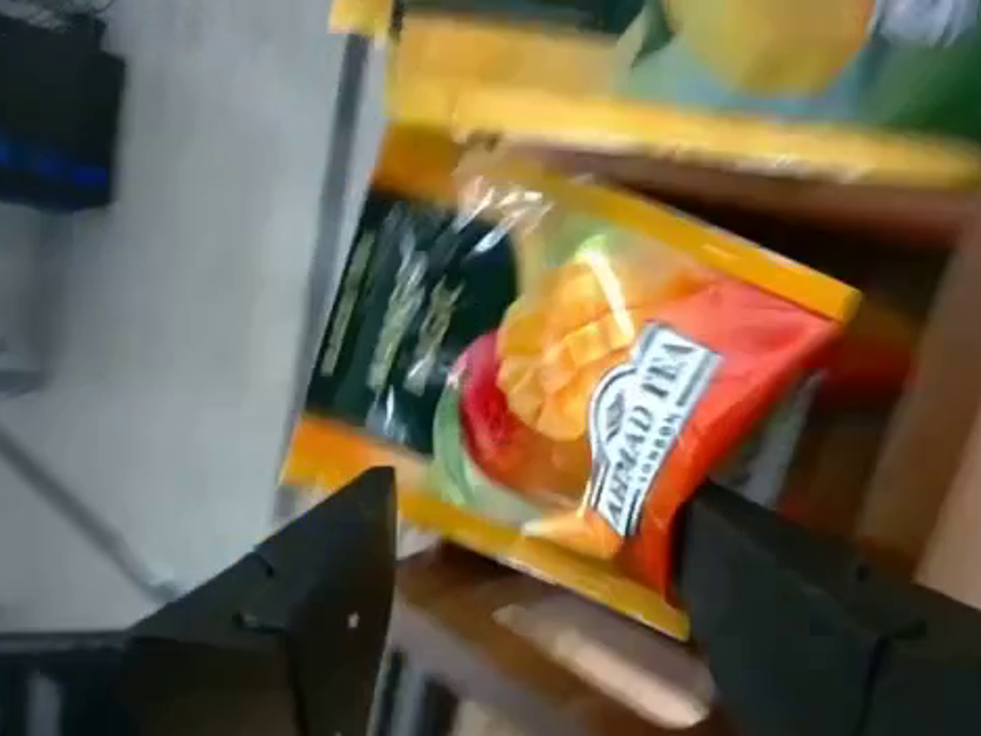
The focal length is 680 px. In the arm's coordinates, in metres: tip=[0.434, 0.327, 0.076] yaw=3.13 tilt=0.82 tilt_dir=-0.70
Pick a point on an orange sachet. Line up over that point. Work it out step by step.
Orange sachet: at (645, 408)
Going straight down, the gripper lands at: (558, 500)
Error right in the picture ~ 0.017 m
Error up in the picture ~ 0.014 m
Picture right, in the arm's axes = (cos(yaw), sin(yaw)) = (cos(3.13), sin(3.13)) = (-1.000, 0.012)
Picture up, in the arm's axes = (-sin(yaw), cos(yaw)) = (-0.012, -1.000)
Move = error right * picture right + error up * picture up = 0.017 * (-1.000, 0.012) + 0.014 * (-0.012, -1.000) = (-0.017, -0.014) m
Target = tip + move = (0.434, 0.327) + (-0.017, -0.014) = (0.417, 0.313) m
Length of the move = sqrt((-0.017)**2 + (-0.014)**2) = 0.022 m
Lined up before moving (within 0.02 m)? 0.022 >= 0.02, so no
